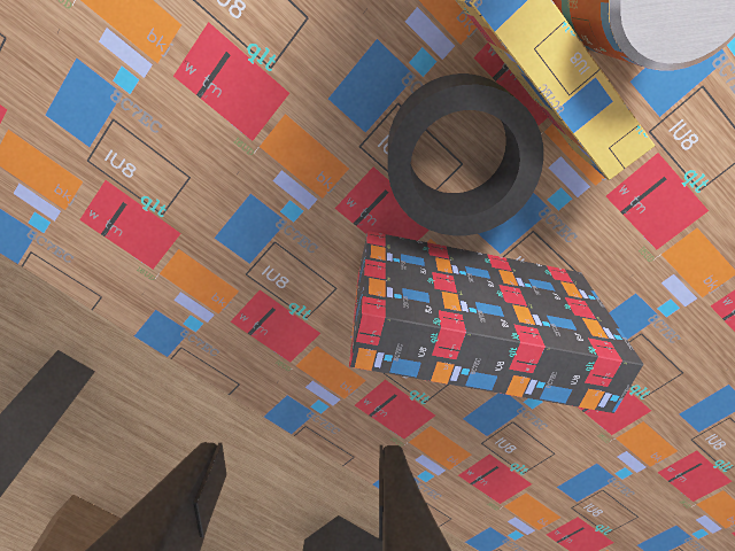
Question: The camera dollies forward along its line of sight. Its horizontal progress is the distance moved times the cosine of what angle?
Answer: 60 degrees

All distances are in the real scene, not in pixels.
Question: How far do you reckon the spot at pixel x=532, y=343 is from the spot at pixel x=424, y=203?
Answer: 12.4 centimeters

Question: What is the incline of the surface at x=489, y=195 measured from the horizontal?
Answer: 90 degrees

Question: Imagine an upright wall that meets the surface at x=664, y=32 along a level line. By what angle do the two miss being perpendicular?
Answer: 0 degrees

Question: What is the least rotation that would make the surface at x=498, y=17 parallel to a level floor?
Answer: 0 degrees

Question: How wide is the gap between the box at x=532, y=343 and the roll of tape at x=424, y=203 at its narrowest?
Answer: 3.0 centimeters

